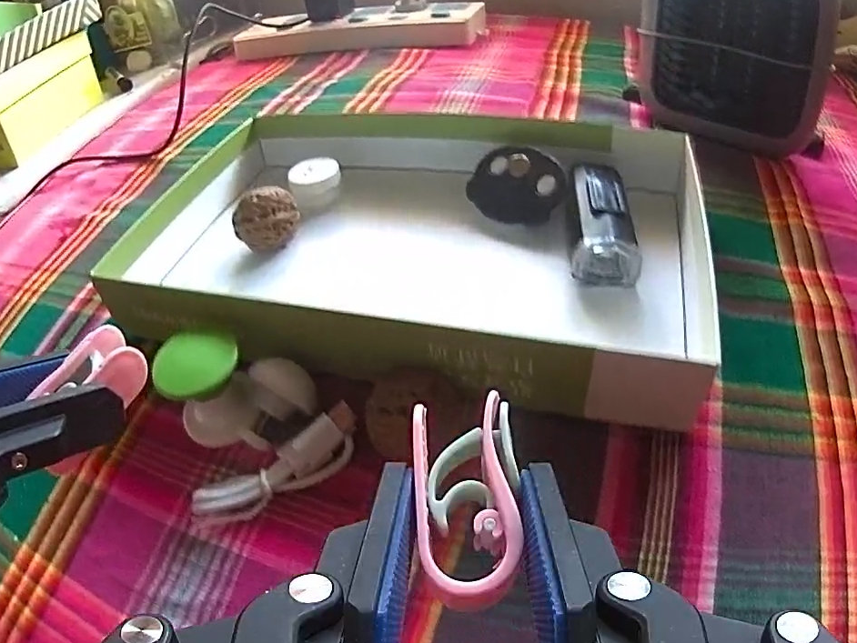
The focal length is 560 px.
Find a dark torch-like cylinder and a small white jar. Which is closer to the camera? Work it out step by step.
Dark torch-like cylinder: pixel (604, 226), depth ≈ 21.4 cm
Small white jar: pixel (313, 181), depth ≈ 26.1 cm
Compare the depths: 21.4 < 26.1
Answer: dark torch-like cylinder
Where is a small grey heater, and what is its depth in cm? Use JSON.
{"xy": [739, 40], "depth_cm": 25.2}
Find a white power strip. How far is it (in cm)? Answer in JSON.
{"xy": [361, 31], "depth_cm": 45.9}
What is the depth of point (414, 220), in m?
0.260
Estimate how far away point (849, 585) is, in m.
0.130
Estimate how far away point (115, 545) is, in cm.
15.7
